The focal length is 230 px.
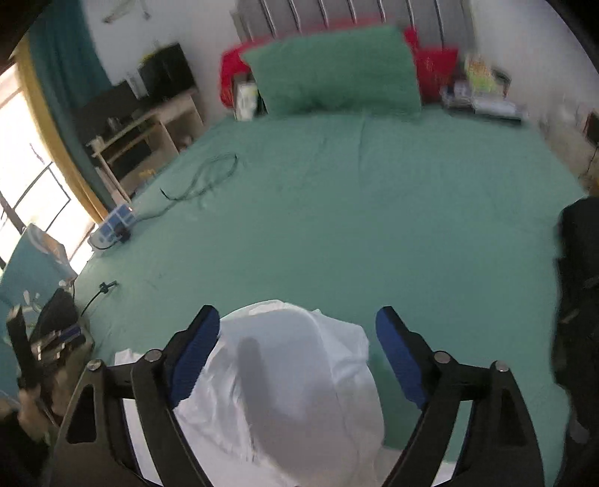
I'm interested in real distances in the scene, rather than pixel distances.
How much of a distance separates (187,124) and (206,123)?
0.543 ft

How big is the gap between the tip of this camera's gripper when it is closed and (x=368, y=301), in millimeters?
173

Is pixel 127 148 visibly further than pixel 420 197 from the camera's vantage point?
Yes

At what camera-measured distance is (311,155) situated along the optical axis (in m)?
0.544

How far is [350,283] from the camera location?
0.981 ft

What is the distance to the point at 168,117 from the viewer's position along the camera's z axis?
1.240 m

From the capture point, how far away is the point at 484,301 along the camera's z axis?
0.220m

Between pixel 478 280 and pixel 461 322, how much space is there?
2.78 inches

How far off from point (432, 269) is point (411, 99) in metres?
0.629

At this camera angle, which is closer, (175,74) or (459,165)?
(459,165)

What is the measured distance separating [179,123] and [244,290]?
1759mm

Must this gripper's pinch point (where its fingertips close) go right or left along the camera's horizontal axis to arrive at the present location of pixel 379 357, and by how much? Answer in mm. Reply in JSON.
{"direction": "right", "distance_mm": 92}

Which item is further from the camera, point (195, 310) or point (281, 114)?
point (281, 114)

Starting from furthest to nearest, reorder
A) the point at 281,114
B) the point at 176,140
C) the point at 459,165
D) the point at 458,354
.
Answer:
1. the point at 176,140
2. the point at 281,114
3. the point at 459,165
4. the point at 458,354

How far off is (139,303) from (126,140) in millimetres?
1423

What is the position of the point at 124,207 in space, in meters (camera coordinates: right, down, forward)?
(-0.536, -0.128, 0.564)

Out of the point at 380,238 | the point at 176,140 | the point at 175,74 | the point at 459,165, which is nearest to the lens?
the point at 380,238

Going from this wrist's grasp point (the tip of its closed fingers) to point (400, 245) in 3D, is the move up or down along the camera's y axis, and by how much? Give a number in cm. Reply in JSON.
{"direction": "up", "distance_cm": 4.0}

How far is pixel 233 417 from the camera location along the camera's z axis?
20.4 centimetres

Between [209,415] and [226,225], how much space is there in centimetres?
34.8

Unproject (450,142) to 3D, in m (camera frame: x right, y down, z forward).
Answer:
(0.402, -0.277, 0.457)

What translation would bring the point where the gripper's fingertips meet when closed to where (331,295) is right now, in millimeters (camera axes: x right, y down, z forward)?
(44, 25, 166)

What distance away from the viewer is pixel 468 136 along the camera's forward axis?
460 millimetres

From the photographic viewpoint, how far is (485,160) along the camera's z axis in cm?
38.3

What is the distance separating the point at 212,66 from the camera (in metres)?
1.226

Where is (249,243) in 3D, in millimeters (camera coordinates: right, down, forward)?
(-82, -8, 397)

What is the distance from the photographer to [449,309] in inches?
9.21
